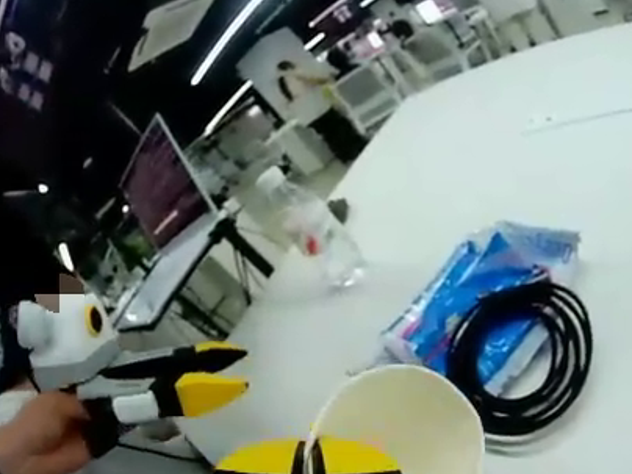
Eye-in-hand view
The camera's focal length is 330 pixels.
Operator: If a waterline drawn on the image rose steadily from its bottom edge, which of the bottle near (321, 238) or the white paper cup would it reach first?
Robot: the white paper cup
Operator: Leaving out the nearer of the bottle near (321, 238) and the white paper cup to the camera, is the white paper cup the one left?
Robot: no
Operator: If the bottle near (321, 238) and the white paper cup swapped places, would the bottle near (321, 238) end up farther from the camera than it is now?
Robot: no
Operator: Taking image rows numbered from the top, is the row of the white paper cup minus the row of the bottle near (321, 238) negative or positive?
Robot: positive
